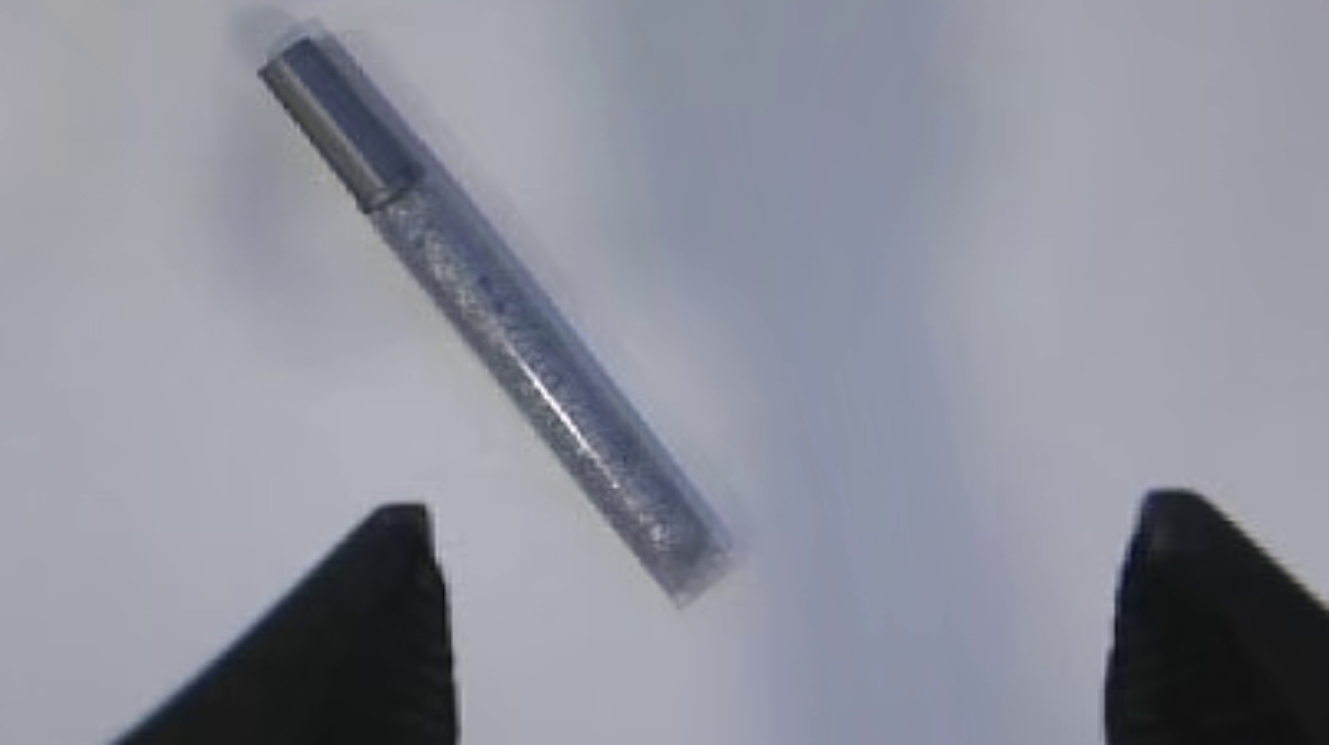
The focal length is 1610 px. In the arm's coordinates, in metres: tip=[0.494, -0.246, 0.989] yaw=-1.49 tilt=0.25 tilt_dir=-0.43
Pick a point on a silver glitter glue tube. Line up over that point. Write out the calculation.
Silver glitter glue tube: at (436, 232)
Going straight down, the gripper lands at: (631, 129)
Offset right in the picture: about -0.037 m
Offset up in the picture: about -0.017 m
Picture right, in the arm's axes = (cos(yaw), sin(yaw)) = (cos(-1.49), sin(-1.49)) = (0.081, -0.997)
Picture up, in the arm's axes = (-sin(yaw), cos(yaw)) = (0.997, 0.081)
Move = offset right * picture right + offset up * picture up = -0.037 * (0.081, -0.997) + (-0.017) * (0.997, 0.081) = (-0.020, 0.036) m
New position = tip + move = (0.494, -0.246) + (-0.020, 0.036) = (0.474, -0.210) m
Distance to move = sqrt((-0.020)^2 + 0.036^2) = 0.041 m
Lined up already (within 0.02 m)? 0.041 >= 0.02, so no
